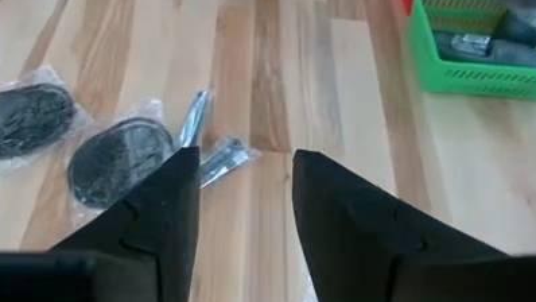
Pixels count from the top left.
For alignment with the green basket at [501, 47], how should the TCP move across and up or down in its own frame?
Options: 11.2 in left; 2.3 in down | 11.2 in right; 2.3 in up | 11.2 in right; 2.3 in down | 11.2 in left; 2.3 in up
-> 11.2 in right; 2.3 in down
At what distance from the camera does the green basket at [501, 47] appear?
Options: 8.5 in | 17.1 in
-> 17.1 in
